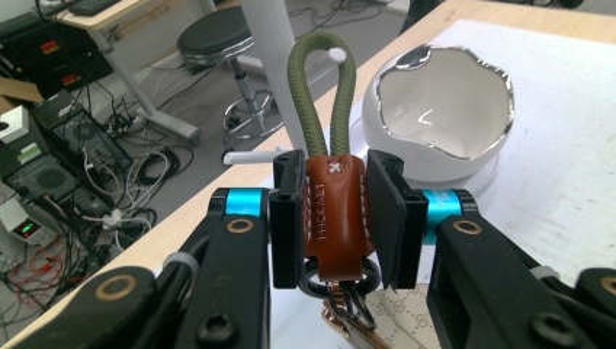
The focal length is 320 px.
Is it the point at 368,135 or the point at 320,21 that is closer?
the point at 368,135

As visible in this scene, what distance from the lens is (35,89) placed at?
203.5 cm

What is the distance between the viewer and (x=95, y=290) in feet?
0.186

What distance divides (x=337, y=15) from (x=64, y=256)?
1.945 metres

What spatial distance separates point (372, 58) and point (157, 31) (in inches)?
56.87

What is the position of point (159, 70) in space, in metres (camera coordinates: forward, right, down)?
(2.067, -0.982, -0.686)

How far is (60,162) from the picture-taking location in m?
1.169

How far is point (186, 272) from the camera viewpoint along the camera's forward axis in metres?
0.069

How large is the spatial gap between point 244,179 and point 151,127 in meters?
1.487

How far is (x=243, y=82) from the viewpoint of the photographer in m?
1.217

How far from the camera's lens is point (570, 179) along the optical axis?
0.300 metres

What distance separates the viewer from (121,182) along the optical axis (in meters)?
1.408

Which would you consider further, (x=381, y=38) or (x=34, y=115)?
(x=381, y=38)

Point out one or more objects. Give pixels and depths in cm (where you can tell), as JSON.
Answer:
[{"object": "key fob", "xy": [331, 211], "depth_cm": 10.6}, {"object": "white post", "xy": [272, 66], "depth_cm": 16.1}, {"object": "small peg", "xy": [334, 54]}]

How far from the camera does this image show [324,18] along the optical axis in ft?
6.706

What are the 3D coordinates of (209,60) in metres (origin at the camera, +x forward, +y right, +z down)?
(0.991, -0.310, -0.360)

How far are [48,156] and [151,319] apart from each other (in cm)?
140.5

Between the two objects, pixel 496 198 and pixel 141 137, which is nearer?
pixel 496 198
